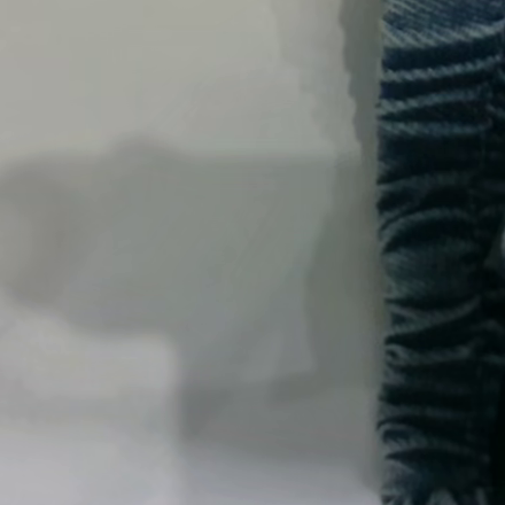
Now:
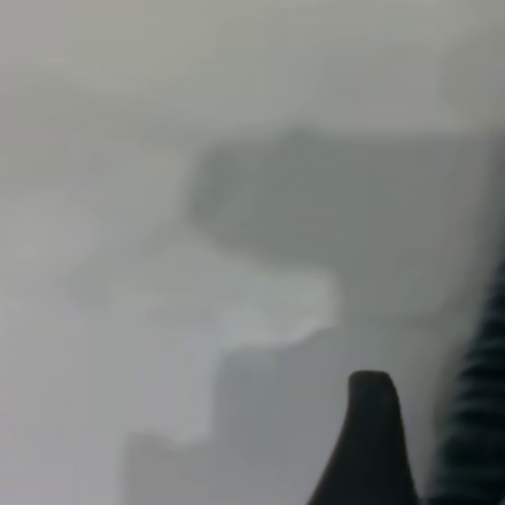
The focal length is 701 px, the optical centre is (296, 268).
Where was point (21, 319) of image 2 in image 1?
out of view
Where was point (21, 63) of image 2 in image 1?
out of view
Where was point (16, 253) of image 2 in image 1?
out of view
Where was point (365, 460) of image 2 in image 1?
on the gripper
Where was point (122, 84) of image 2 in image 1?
out of view
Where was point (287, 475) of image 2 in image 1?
out of view
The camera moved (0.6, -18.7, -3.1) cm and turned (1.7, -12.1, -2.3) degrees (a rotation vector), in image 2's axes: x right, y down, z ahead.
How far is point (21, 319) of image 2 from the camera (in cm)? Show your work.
Match in image 1: out of view, so can't triangulate
Depth ≈ 15.9 cm
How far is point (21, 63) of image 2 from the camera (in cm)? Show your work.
Match in image 1: out of view, so can't triangulate
Depth ≈ 16.1 cm
